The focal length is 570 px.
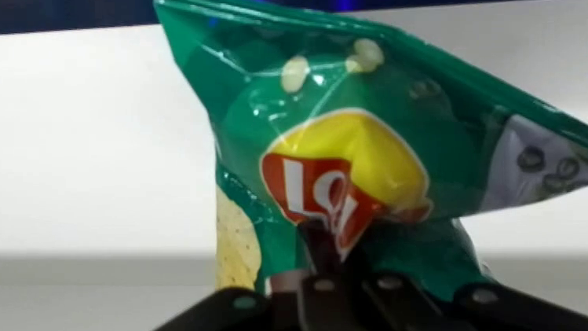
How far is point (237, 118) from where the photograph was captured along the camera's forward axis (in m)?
0.142

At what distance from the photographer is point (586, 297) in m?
0.495

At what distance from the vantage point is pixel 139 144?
0.294 meters

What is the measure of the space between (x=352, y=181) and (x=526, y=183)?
41 millimetres

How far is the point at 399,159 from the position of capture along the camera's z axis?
0.447ft

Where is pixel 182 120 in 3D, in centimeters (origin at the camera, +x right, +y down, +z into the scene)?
(-5.4, -2.2, 27.5)

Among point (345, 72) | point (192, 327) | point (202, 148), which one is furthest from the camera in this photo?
point (202, 148)

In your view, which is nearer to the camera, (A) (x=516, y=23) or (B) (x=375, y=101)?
(B) (x=375, y=101)

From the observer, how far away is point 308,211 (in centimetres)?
14.5

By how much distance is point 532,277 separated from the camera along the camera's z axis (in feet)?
1.554

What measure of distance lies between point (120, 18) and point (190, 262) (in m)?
0.265

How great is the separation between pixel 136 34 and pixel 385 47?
125 mm

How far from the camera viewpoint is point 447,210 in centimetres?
14.6

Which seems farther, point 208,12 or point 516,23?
point 516,23

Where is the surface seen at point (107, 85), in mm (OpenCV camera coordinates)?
(-84, -36, 251)

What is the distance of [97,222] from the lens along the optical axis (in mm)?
385

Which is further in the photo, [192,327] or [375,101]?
[375,101]

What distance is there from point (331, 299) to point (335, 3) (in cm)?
13.6

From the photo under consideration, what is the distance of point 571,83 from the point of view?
10.18 inches

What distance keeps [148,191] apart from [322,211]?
0.220 meters

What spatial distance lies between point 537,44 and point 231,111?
145 mm

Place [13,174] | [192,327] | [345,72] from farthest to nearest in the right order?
[13,174]
[345,72]
[192,327]

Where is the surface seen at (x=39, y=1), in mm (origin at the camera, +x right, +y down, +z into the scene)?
(-104, -67, 227)
